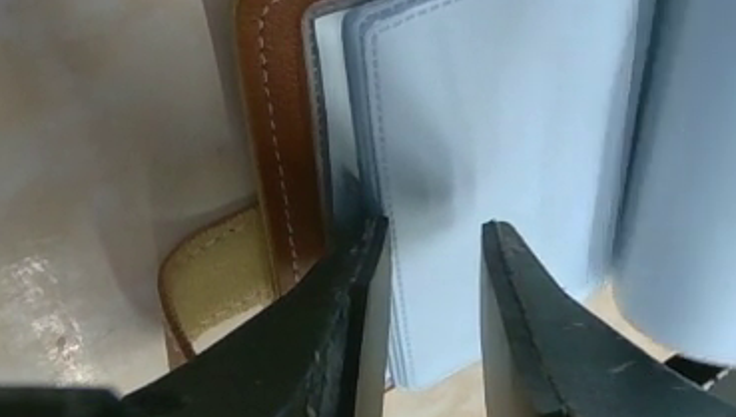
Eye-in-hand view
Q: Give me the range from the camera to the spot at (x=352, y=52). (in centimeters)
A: ~12.1 cm
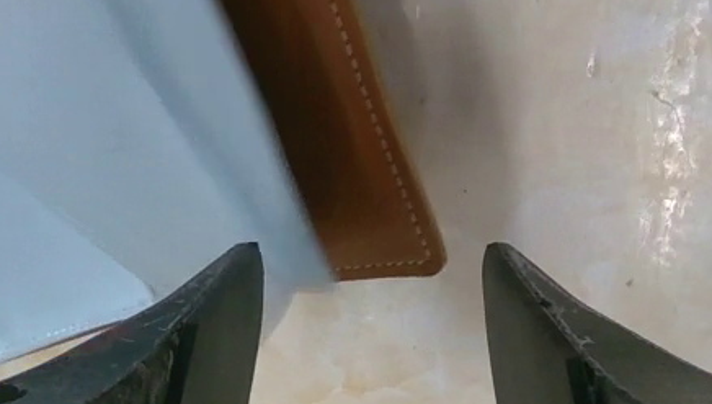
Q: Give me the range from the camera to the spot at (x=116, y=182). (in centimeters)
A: ~17.4 cm
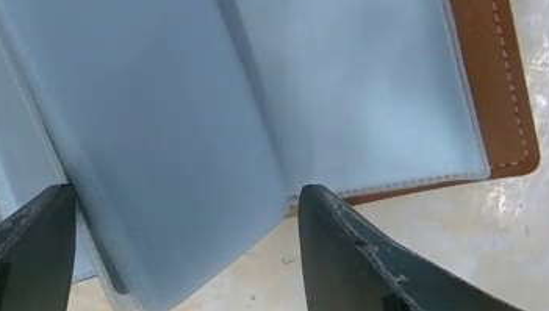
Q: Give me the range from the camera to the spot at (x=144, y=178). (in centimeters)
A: ~15.1 cm
